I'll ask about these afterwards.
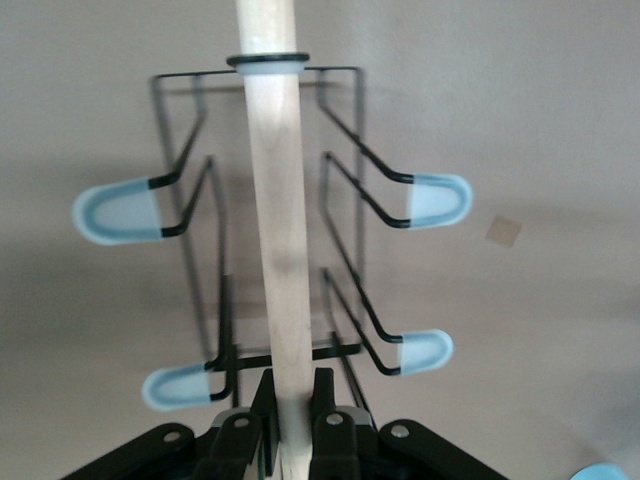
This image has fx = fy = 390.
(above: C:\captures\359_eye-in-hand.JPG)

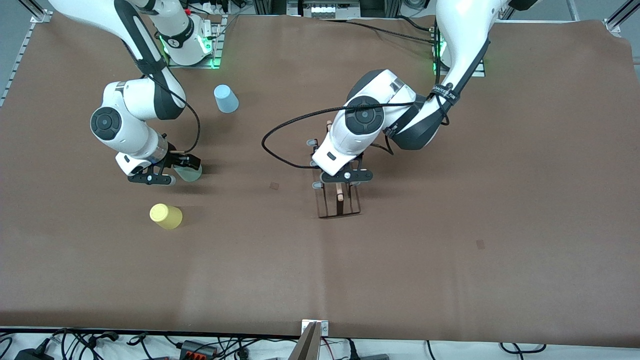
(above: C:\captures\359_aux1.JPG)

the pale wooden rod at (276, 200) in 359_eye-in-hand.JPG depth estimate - 102 mm
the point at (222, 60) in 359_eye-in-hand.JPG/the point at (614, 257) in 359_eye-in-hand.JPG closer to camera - the point at (222, 60) in 359_eye-in-hand.JPG
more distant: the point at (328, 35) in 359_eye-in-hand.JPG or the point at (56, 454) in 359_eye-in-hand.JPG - the point at (56, 454) in 359_eye-in-hand.JPG
